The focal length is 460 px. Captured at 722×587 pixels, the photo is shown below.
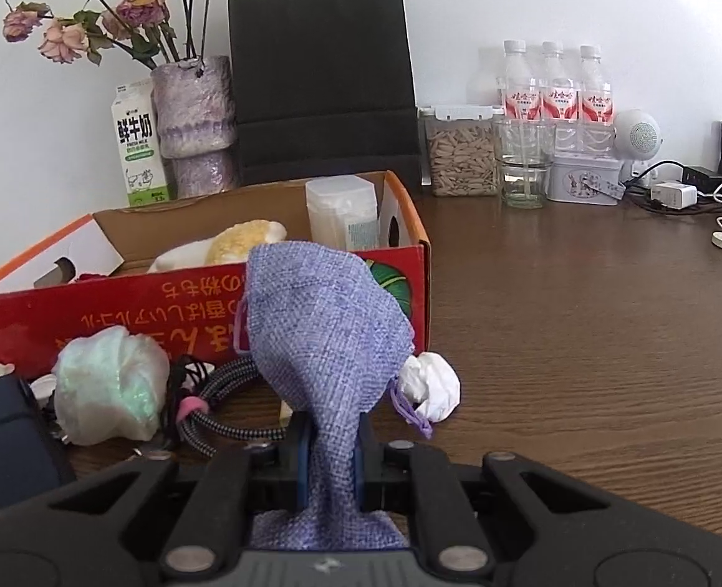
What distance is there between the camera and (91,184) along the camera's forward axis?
80.9cm

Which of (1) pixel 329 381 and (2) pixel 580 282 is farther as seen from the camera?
(2) pixel 580 282

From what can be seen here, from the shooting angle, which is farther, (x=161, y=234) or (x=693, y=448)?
(x=161, y=234)

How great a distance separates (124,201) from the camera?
2.683ft

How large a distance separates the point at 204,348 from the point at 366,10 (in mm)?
503

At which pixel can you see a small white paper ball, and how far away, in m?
[431, 383], 0.217 m

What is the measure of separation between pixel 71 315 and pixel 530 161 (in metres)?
0.546

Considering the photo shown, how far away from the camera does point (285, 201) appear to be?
1.469 ft

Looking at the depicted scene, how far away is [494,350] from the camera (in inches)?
10.82

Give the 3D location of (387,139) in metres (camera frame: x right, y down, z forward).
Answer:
(0.038, -0.208, 0.604)

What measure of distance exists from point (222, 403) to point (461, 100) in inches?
24.11

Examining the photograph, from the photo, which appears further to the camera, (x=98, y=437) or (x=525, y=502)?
(x=98, y=437)

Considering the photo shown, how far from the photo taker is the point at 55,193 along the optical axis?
826 millimetres

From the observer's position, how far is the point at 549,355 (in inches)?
10.35

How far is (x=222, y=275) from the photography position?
241mm

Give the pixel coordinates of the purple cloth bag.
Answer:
(322, 324)

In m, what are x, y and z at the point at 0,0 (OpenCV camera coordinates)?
(-0.781, -0.673, 0.637)

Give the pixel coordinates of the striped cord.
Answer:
[229,412]

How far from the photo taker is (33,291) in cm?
23.9

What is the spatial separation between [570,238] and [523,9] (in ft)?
1.346

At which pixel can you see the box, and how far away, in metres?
[110,312], 0.248 metres
